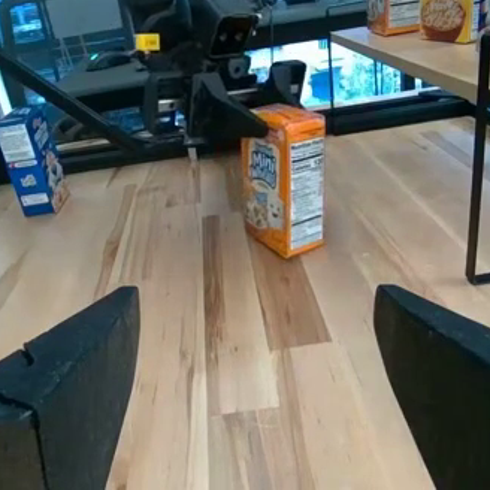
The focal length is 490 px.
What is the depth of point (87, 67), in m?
1.270
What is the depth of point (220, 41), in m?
0.448
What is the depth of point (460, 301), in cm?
35.3
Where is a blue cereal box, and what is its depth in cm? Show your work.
Position in the image: (30, 153)
Endpoints: (16, 110), (49, 212)
Span in the image = √((49 − 16)² + (212 − 110)²) = 107 px
Real span ≈ 12.9 cm
Depth = focal length × real span / span in the image = 490 × 12.9 / 107 = 59.1 cm
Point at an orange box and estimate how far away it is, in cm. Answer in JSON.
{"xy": [405, 12], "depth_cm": 54.3}
